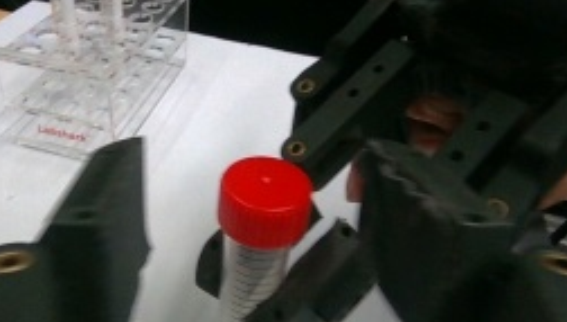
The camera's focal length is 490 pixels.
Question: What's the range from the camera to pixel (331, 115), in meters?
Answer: 0.152 metres

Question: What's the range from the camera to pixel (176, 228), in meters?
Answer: 0.291 metres

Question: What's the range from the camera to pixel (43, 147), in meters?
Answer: 0.326 metres

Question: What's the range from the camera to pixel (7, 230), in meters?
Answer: 0.267 metres

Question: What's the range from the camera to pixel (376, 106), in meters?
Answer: 0.155 metres

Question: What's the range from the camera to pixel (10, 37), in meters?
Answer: 0.441 metres

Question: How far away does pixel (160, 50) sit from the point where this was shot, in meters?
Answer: 0.400 metres

